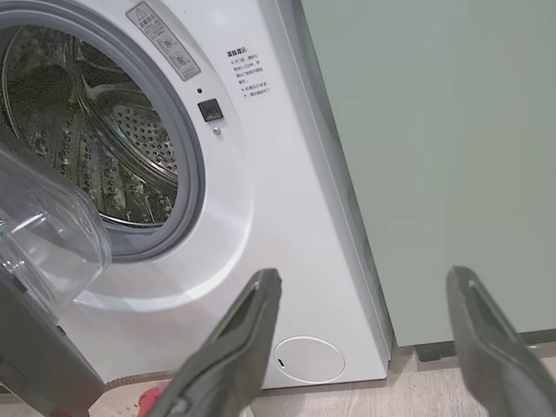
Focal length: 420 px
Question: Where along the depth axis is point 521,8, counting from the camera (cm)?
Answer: It's 36.7 cm away.

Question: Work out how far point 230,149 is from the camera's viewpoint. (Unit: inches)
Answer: That's 20.6 in.

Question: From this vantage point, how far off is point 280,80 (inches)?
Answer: Approximately 17.6 in.

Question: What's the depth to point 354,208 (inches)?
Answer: 21.0 in from the camera.

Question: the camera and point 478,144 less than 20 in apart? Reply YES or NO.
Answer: YES

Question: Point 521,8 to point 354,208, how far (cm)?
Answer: approx 28.3 cm

